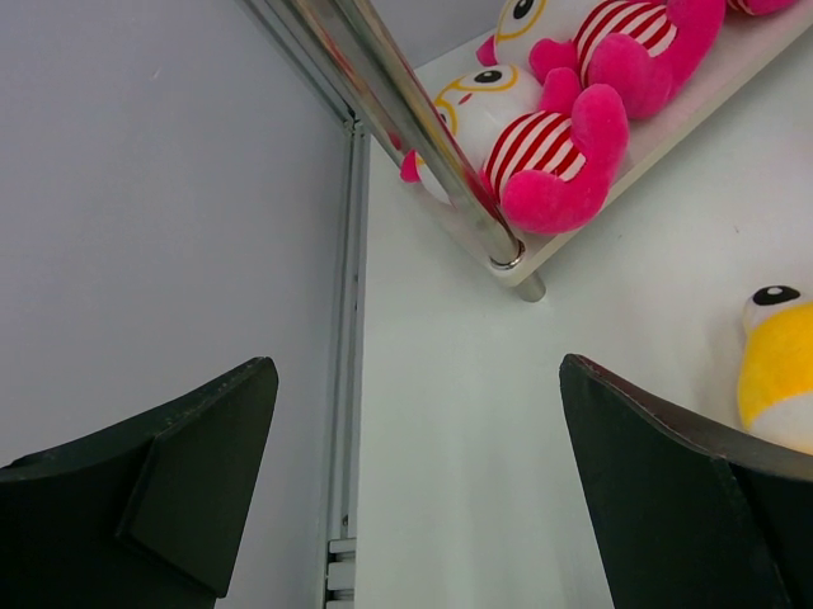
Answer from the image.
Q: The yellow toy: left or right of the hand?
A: Right, I think.
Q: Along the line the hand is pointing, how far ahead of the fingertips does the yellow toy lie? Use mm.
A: 60 mm or so.
